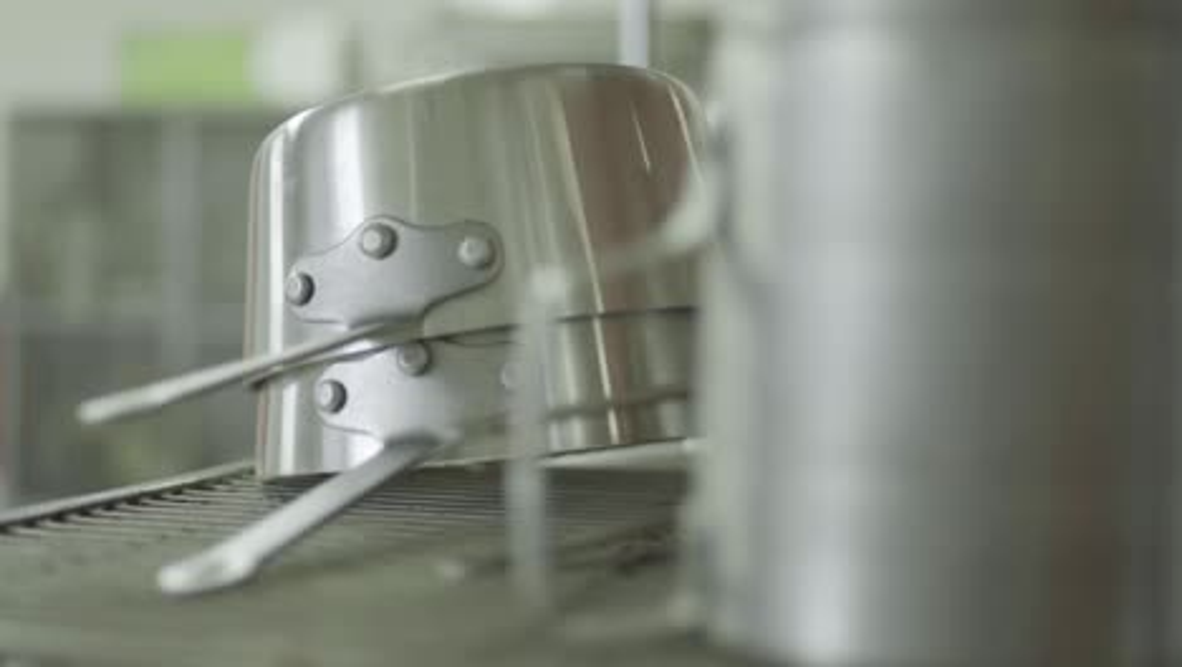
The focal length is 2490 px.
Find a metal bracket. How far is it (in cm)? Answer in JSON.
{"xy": [392, 271], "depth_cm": 97.4}
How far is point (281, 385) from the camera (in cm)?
101.8
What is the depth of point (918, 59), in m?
0.713
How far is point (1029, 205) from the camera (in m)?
0.708
